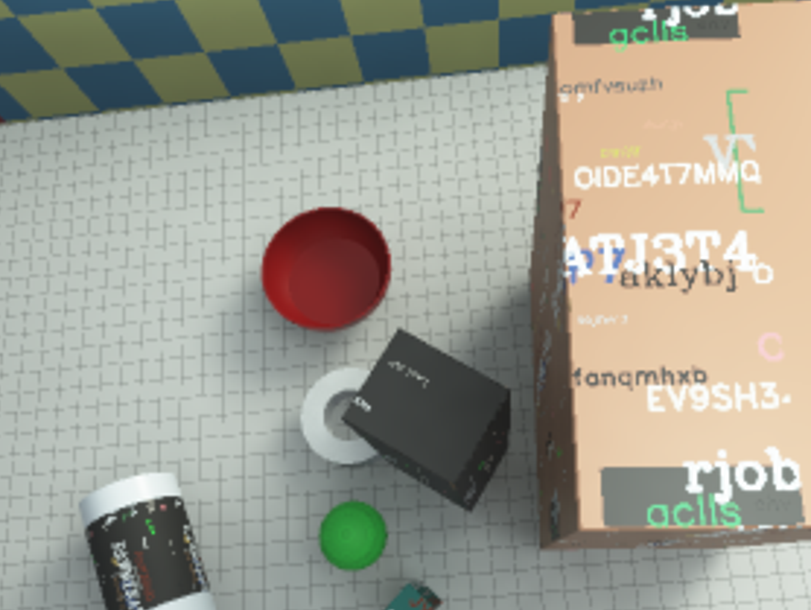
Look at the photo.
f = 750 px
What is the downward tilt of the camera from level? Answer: 69°.
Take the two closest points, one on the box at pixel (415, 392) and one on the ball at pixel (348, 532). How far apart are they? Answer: 2.7 centimeters.
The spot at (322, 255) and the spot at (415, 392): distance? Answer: 21.4 centimeters.
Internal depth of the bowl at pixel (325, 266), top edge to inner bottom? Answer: 2.4 centimeters.
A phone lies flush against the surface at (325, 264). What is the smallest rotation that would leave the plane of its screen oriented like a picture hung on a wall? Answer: 90°.
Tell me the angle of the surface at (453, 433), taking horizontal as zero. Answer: 0°.
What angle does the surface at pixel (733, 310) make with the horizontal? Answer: 0°.
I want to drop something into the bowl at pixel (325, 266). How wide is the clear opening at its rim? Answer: 8.0 centimeters.
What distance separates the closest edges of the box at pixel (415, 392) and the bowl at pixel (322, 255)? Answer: 6.3 centimeters.
